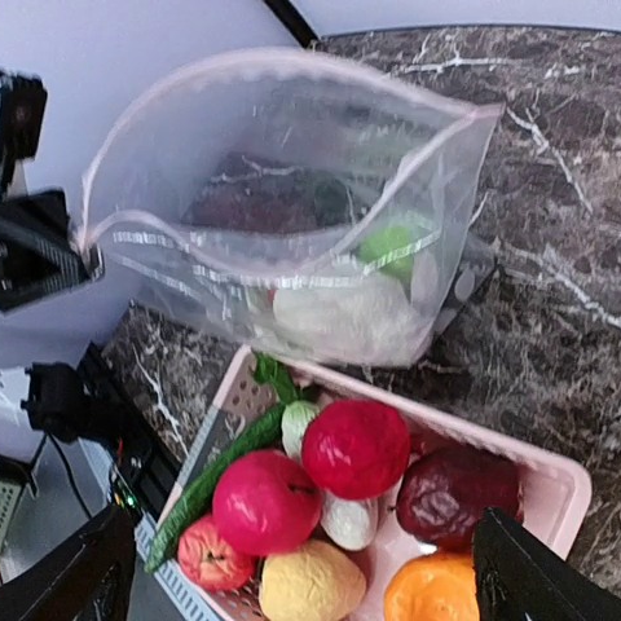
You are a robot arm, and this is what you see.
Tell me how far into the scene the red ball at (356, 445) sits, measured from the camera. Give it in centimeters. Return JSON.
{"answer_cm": 26.8}
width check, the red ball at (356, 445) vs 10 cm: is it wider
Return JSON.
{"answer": false}
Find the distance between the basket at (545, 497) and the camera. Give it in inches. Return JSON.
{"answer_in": 10.3}
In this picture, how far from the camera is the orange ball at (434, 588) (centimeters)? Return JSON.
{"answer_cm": 23.3}
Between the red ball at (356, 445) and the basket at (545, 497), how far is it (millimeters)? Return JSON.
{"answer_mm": 146}
